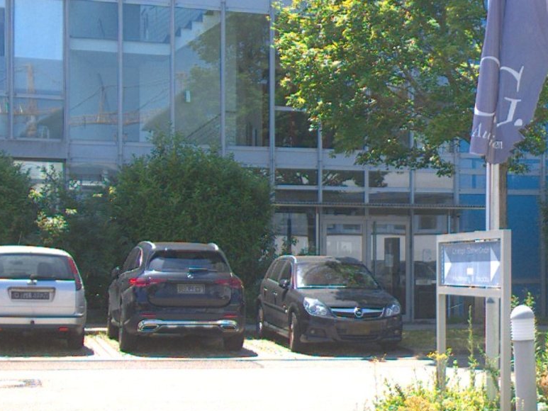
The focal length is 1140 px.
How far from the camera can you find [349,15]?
21.9 metres

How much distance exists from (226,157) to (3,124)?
5047 mm

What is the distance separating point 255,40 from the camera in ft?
101

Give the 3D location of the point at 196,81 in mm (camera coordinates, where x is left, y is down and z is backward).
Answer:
(1929, -3015, -29919)

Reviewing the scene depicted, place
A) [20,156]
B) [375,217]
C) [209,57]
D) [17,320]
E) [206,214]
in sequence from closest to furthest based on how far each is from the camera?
[17,320]
[206,214]
[20,156]
[209,57]
[375,217]

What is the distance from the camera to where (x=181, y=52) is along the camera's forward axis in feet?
94.7

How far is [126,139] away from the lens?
27.8 metres

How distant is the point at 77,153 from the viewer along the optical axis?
27.5 meters

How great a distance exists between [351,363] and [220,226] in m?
7.63

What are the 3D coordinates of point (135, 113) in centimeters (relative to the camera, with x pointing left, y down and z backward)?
(361, -231, -3147)

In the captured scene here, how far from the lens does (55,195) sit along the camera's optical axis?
77.2 feet

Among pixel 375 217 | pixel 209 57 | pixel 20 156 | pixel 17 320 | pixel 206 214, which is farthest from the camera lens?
pixel 375 217

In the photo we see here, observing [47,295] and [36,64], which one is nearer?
[47,295]

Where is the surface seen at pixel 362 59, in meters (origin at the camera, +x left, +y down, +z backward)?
(-1.55, -2.43, -20.15)

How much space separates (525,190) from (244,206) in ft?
29.8

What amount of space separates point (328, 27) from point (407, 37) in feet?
11.2

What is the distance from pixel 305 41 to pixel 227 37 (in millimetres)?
6551

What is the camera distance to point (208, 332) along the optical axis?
57.9 feet

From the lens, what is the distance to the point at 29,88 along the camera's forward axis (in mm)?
27407

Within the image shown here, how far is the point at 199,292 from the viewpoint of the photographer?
17506 millimetres

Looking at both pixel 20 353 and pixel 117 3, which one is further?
pixel 117 3

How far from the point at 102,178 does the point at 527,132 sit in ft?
64.0
